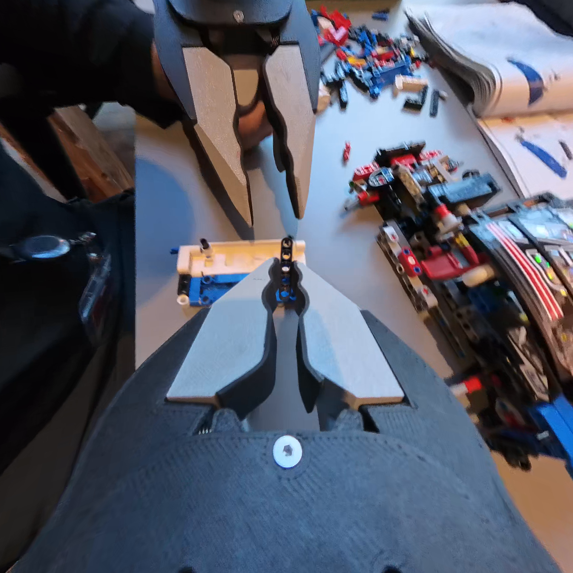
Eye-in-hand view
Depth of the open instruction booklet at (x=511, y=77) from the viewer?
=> 24.5 centimeters
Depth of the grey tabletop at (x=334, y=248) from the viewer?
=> 20.5 centimeters
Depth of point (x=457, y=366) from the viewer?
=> 16.9 centimeters
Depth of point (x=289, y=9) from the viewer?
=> 14.2 centimeters
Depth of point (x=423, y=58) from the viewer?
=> 31.7 centimeters
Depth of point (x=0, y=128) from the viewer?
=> 47.9 centimeters
